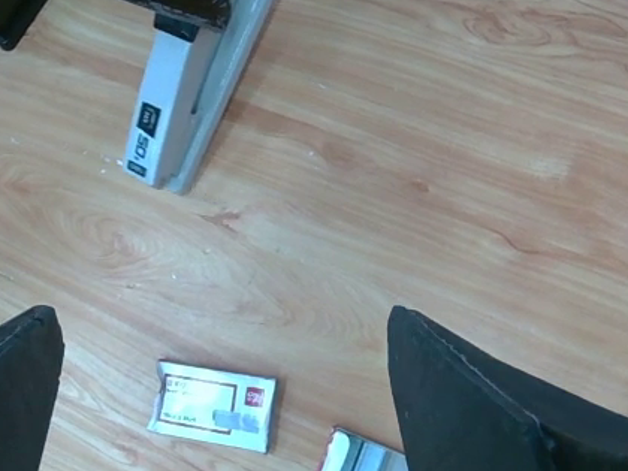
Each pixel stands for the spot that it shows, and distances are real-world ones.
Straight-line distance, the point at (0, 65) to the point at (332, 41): 22 cm.
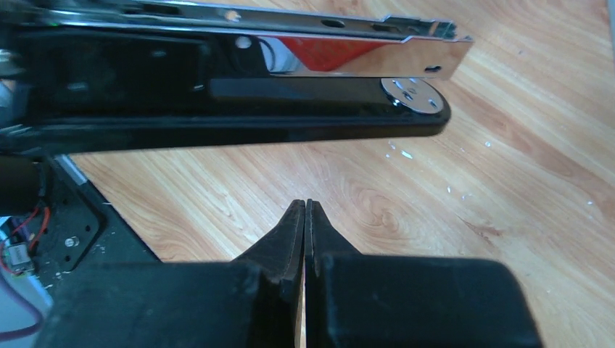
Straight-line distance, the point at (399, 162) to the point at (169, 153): 20 cm.
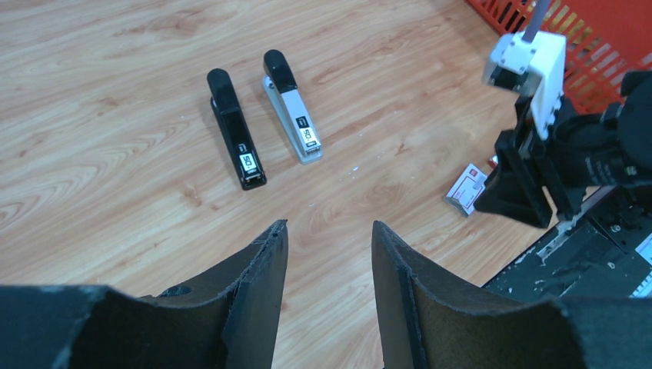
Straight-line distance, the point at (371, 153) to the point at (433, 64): 20 cm.
